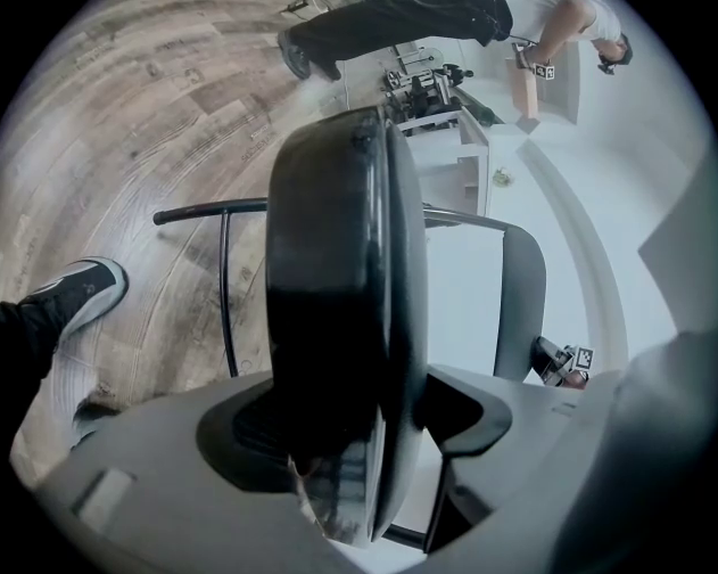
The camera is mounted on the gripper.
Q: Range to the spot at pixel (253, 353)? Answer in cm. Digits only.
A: 45.0
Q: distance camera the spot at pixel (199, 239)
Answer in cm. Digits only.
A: 31.9
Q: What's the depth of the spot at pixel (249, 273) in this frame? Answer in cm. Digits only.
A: 44.5
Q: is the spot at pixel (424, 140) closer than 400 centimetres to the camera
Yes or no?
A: yes
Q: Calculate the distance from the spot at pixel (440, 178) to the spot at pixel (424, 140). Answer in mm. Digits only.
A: 686
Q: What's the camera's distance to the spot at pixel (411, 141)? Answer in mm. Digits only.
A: 1690
